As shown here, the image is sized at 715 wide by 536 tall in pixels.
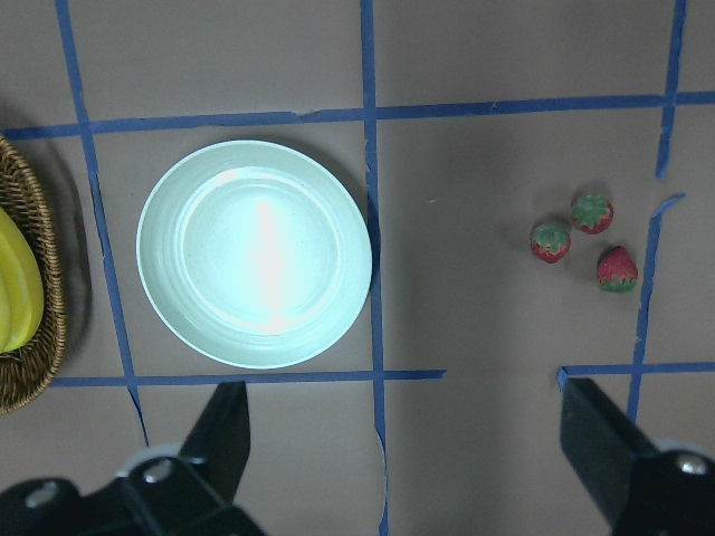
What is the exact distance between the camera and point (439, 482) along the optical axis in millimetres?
526

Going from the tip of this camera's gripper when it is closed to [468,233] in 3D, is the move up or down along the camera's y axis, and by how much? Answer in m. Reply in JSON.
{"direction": "up", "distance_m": 0.066}

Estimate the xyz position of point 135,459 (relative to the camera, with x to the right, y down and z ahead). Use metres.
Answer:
(-0.234, 0.196, 0.528)

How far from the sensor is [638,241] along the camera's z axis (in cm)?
44.8

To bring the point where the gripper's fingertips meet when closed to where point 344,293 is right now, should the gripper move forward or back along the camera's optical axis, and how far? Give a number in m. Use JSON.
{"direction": "forward", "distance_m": 0.297}

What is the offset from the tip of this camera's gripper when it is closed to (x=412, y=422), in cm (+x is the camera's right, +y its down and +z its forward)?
(3.3, 11.3, 34.8)

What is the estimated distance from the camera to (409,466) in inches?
20.52

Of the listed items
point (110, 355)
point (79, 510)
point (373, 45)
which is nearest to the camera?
point (79, 510)

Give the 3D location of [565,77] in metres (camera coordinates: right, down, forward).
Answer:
(0.157, -0.149, 0.411)

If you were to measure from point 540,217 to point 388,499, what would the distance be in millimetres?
320

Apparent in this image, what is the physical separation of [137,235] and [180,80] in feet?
0.427

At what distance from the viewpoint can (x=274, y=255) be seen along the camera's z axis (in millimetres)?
457

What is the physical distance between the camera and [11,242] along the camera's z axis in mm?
426

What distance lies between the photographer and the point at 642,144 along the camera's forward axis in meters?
0.424

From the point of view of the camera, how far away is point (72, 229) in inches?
18.17

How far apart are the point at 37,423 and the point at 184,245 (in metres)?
0.254

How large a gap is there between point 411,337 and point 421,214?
11.5cm

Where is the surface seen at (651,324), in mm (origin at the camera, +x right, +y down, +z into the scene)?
(257, 53, 469)

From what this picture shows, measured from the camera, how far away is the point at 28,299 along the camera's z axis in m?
0.436

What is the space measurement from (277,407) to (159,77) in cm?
31.2

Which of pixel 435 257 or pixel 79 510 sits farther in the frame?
pixel 435 257

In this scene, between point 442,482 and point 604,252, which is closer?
point 604,252

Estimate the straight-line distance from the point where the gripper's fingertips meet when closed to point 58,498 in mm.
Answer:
94

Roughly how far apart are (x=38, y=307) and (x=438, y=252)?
1.144 feet

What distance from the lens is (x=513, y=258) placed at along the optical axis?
0.456m

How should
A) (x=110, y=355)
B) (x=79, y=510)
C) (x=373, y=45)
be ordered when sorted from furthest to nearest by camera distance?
(x=110, y=355)
(x=373, y=45)
(x=79, y=510)

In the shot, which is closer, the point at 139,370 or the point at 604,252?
the point at 604,252
